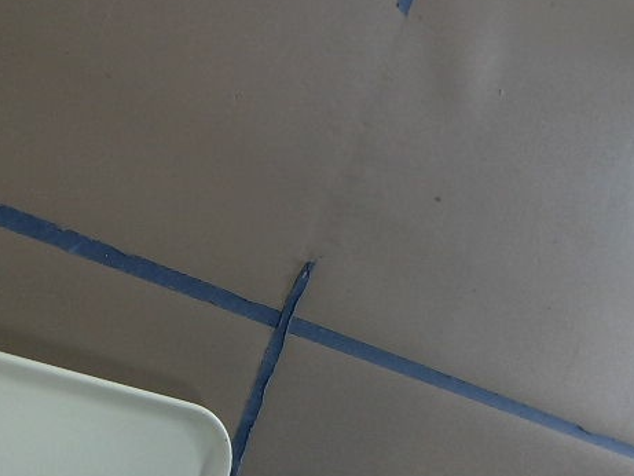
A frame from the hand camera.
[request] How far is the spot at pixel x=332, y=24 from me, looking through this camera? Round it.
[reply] 15 inches
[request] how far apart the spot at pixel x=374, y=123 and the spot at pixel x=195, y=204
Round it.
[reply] 5 inches
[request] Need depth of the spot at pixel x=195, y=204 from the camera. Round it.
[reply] 13 inches
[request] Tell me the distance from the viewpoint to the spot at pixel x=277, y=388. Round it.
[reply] 15 inches
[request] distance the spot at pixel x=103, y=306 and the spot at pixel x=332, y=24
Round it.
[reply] 8 inches
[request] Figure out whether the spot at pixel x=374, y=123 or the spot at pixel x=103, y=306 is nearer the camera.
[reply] The spot at pixel x=103, y=306
